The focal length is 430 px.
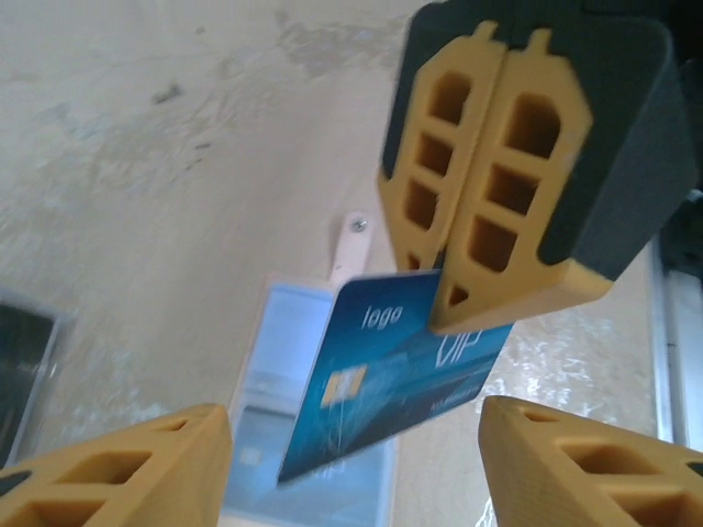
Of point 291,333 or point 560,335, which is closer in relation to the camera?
point 291,333

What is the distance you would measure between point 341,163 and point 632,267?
0.813ft

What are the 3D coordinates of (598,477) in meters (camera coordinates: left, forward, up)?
(-0.036, 0.060, -0.031)

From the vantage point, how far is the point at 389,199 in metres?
0.107

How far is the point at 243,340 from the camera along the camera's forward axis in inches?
11.05

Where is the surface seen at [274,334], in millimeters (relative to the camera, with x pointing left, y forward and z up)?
(48, 280, -48)

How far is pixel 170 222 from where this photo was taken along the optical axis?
0.322 meters

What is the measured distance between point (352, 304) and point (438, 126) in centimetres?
4.3

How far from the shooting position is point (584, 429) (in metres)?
0.073

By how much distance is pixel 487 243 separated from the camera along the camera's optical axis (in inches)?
3.66

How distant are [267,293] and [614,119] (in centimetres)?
25.5

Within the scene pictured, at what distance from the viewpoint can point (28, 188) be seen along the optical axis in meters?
0.327

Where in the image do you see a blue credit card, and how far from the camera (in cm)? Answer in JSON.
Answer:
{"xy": [386, 373], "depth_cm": 10.3}

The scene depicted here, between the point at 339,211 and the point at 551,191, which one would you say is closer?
the point at 551,191

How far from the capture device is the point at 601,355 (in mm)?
295

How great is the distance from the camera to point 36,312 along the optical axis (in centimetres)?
26.2

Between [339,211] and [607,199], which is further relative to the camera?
[339,211]
